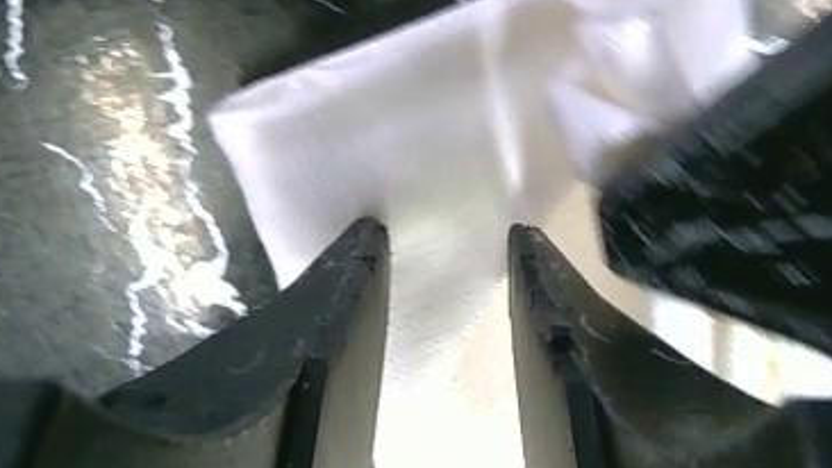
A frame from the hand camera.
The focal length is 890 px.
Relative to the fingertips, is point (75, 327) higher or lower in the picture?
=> lower
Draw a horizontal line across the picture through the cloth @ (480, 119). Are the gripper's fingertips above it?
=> no
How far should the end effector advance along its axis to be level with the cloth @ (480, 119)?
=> 2 centimeters
